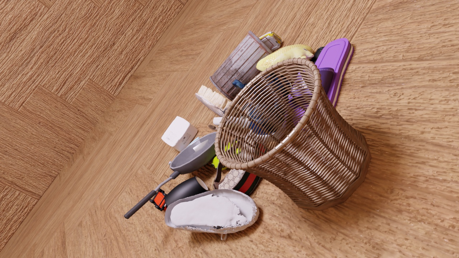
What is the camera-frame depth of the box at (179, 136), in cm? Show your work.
Opposite edges: (187, 121), (169, 145)
True size across the line of sight ≈ 11.4 cm
Size in pixels = √((187 - 169)² + (145 - 121)²) = 30 px
Focal length ≈ 330 px
Depth = focal length · true size / size in pixels = 330 · 11.4 / 30 = 125.4 cm
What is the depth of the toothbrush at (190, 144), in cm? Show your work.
Opposite edges: (168, 164), (199, 136)
True size across the line of sight ≈ 14.3 cm
Size in pixels = √((199 - 168)² + (164 - 136)²) = 42 px
Depth = focal length · true size / size in pixels = 330 · 14.3 / 42 = 112.4 cm
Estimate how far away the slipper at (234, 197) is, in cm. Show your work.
Opposite edges: (171, 203), (254, 223)
True size across the line of sight ≈ 19.6 cm
Size in pixels = √((254 - 171)² + (223 - 203)²) = 85 px
Depth = focal length · true size / size in pixels = 330 · 19.6 / 85 = 76.1 cm
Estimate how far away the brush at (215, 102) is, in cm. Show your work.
Opposite edges: (198, 89), (226, 109)
True size across the line of sight ≈ 11.5 cm
Size in pixels = √((226 - 198)² + (109 - 89)²) = 34 px
Depth = focal length · true size / size in pixels = 330 · 11.5 / 34 = 111.6 cm
